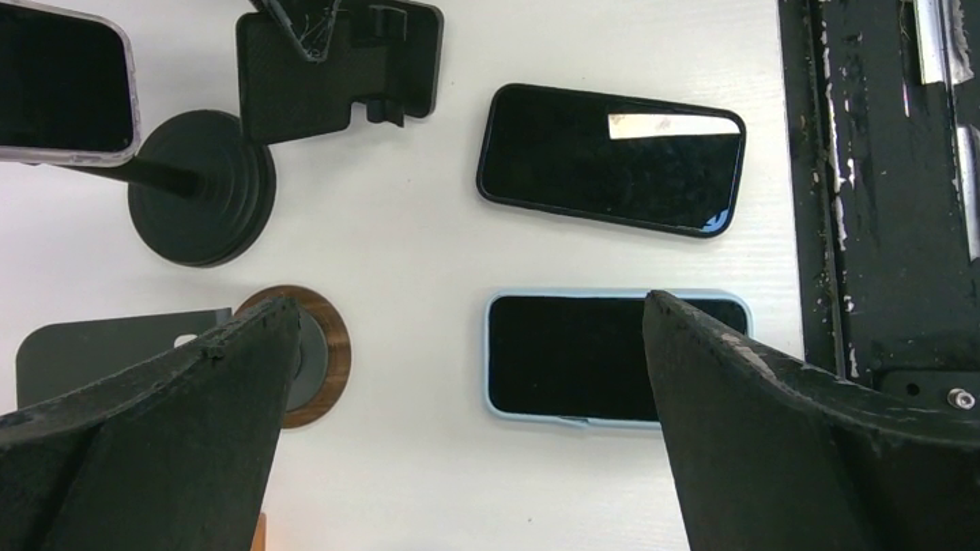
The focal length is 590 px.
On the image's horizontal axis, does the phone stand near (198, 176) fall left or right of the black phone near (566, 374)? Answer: Left
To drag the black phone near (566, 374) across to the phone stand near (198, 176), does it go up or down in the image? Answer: Up
